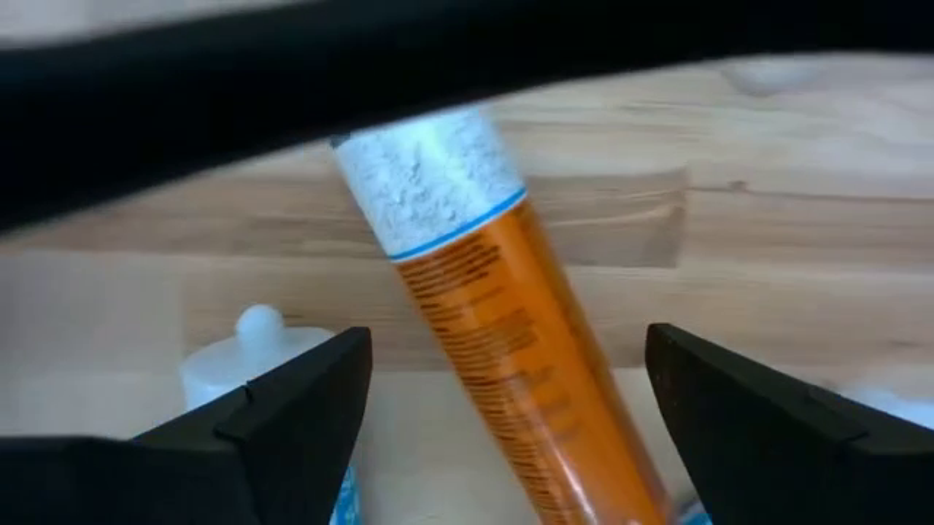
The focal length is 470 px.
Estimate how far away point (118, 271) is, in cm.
16.2
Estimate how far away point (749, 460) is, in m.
0.073
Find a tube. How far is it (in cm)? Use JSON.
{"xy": [504, 327], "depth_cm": 14.1}
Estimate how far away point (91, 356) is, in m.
0.166
